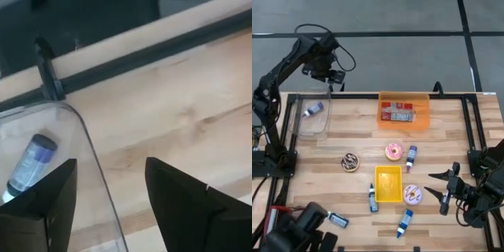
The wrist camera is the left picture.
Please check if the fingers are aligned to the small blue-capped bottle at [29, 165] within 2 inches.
No
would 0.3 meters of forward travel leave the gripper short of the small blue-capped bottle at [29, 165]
No
